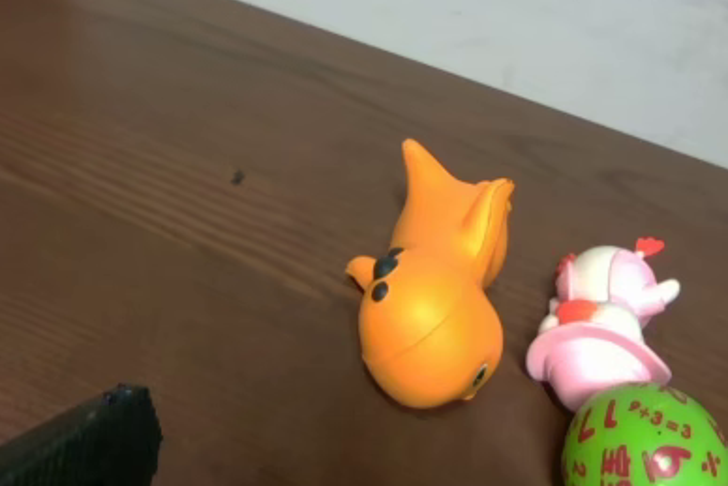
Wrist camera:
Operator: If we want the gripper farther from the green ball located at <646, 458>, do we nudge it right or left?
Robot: Left
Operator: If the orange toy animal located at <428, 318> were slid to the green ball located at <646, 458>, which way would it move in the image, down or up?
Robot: Down
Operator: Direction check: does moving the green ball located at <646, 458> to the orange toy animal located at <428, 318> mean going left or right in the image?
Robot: Left
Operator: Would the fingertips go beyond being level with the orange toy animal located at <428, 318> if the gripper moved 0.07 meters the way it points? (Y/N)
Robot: N
